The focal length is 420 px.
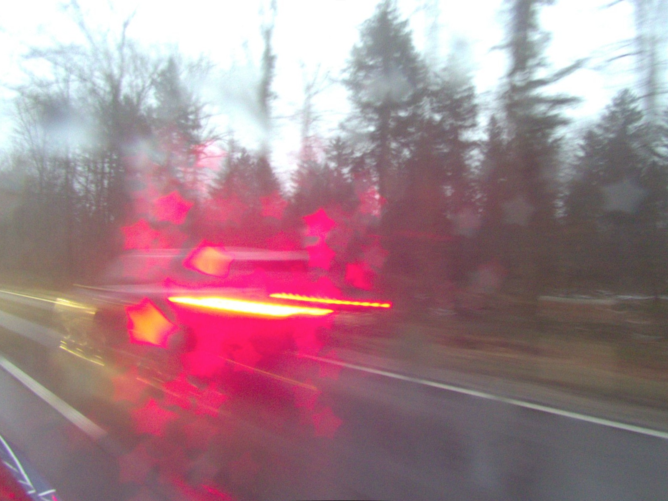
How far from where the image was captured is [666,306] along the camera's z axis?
12612mm

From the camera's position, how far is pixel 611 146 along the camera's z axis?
12.4 meters

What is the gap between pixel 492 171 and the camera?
1638 cm

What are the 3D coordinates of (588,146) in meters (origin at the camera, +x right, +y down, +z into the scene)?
(7.79, -3.09, 12.56)

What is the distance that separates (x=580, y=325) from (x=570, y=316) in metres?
0.15

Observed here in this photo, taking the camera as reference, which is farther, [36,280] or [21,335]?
[36,280]

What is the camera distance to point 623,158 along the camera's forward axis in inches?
534

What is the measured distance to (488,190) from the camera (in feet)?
50.5

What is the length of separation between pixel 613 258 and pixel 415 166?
10536mm

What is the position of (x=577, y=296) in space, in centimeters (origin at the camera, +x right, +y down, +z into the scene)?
(285, 52, 481)

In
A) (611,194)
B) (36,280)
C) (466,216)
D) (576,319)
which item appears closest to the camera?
(576,319)

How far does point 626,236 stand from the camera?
10652 millimetres

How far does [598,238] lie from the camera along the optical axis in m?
11.1

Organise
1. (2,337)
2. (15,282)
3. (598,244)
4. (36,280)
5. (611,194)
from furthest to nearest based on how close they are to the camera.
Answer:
(15,282)
(36,280)
(598,244)
(611,194)
(2,337)

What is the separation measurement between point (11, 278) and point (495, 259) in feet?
154

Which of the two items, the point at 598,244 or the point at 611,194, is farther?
the point at 598,244

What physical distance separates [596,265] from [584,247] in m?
0.80

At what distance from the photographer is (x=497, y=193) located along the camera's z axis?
52.7 ft

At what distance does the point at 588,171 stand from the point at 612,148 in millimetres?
1096

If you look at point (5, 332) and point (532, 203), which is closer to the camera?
point (5, 332)

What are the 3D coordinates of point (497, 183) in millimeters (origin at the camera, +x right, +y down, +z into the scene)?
(6412, -2535, 16121)

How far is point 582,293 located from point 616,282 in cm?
704

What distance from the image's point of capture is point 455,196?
1574 cm
